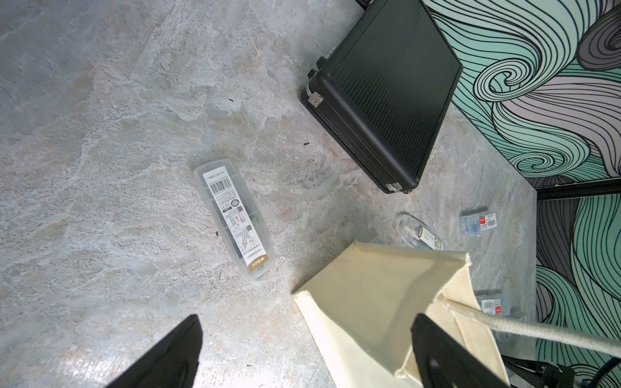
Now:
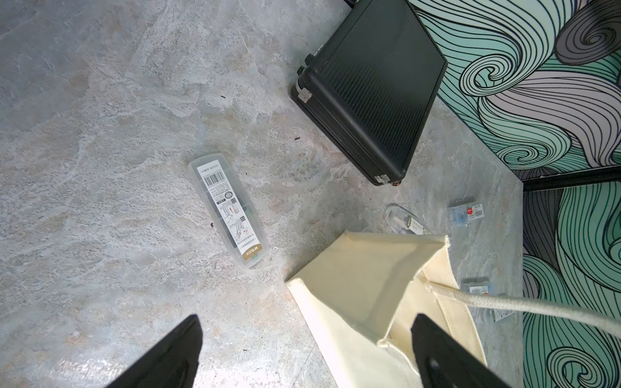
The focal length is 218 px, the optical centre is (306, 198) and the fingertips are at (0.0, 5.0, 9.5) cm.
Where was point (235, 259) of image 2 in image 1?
[240, 269]
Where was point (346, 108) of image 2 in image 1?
[358, 113]
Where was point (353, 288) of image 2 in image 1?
[365, 306]
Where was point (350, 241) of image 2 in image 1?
[360, 252]
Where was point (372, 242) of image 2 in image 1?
[384, 255]
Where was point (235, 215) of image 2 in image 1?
[241, 224]
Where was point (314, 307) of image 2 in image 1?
[322, 322]
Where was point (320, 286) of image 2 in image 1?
[328, 299]
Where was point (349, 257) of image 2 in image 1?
[359, 270]
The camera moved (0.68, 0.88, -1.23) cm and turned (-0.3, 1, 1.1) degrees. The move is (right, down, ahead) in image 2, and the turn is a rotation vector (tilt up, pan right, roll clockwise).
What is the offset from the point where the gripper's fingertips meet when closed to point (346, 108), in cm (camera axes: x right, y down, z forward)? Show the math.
In image 1: (358, 113)
Lens distortion: small
Without the rotation = (358, 113) rotated by (0.3, -1, -1.1) degrees = (352, 111)
Disparity in x = 352 − 346 = 6 px, too small to triangulate
Depth by eye ≈ 29.6 cm
Right of the camera ≈ 5.4 cm
Down from the camera ≈ -11.5 cm
From the fingertips = (right, down, depth) − fingertips = (5.4, -11.5, 29.6) − (0.0, 5.0, 9.5) = (5.4, -16.5, 20.1) cm
Between the fingers? no
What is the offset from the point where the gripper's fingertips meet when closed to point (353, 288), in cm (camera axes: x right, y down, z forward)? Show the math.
In image 1: (365, 306)
Lens distortion: small
Without the rotation = (365, 306) rotated by (0.3, -1, -1.1) degrees = (363, 303)
Disparity in y = 303 − 288 = 15 px
Pixels from centre = 303 − 198 = 105 px
Depth = (focal length × move down − pixels from centre × move ahead) ÷ disparity = (218 × 0.88 − 105 × (-1.23)) ÷ 15 = (191.84 − (-129.15)) ÷ 15 = 320.99 ÷ 15 = 21.4 cm
Right of the camera ≈ 4.6 cm
Down from the camera ≈ 8.3 cm
From the fingertips = (right, down, depth) − fingertips = (4.6, 8.3, 21.4) − (0.0, 5.0, 9.5) = (4.6, 3.3, 11.9) cm
Between the fingers? no
